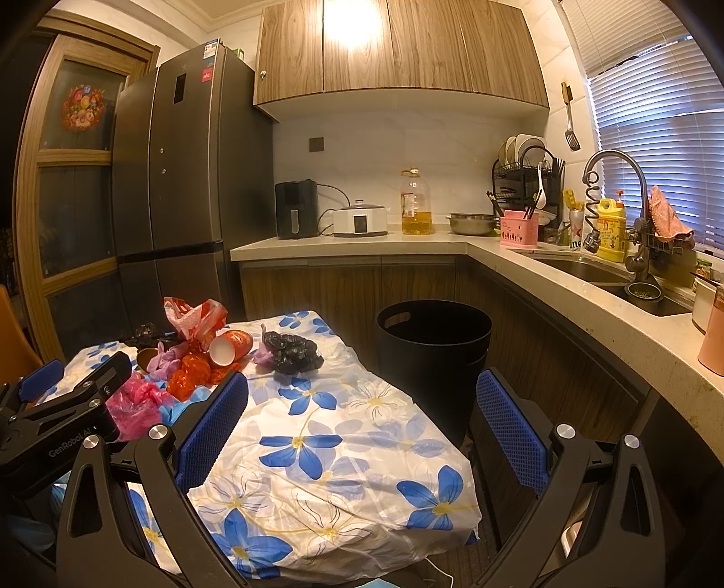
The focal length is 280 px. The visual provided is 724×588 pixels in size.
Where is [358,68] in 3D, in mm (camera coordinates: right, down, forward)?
(-7, -1089, 1009)

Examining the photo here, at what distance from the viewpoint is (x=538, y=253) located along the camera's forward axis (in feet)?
2.799

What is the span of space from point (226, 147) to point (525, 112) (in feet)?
5.116

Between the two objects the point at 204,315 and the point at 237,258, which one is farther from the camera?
the point at 237,258

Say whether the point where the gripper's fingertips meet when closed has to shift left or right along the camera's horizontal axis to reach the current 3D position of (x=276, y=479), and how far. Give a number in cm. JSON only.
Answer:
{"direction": "left", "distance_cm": 10.0}

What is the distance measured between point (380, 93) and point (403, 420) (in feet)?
4.553

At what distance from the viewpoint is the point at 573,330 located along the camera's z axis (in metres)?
0.384

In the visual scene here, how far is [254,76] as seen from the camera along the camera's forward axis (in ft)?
3.488

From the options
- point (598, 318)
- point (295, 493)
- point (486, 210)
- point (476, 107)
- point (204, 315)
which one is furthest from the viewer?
point (486, 210)

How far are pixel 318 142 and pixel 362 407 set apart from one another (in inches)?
60.36

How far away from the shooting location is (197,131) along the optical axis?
837mm

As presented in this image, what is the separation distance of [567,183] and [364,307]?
3.762 ft

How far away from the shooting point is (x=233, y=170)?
42.20 inches

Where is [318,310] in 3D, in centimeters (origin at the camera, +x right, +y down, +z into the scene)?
(-17.4, 5.8, 115.9)

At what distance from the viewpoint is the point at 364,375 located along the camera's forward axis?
0.464 metres

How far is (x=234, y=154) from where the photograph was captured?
104.9 centimetres

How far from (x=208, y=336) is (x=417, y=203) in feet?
3.842

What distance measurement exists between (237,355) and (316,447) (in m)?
0.225

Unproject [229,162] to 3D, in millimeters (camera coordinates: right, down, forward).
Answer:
(-566, -580, 1022)

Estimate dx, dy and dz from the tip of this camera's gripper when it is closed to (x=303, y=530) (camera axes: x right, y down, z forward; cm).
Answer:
(-6.1, 21.3, 8.6)

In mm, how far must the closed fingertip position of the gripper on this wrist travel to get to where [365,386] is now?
332

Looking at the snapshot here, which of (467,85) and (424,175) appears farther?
(424,175)

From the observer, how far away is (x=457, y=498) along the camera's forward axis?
9.63 inches

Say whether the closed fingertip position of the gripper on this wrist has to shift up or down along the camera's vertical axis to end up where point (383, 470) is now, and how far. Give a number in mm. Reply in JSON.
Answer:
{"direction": "down", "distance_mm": 167}

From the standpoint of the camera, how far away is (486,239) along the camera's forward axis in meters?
1.195

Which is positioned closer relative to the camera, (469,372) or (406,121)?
(469,372)

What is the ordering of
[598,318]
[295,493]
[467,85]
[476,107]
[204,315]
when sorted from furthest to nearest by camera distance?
[476,107] → [467,85] → [204,315] → [598,318] → [295,493]
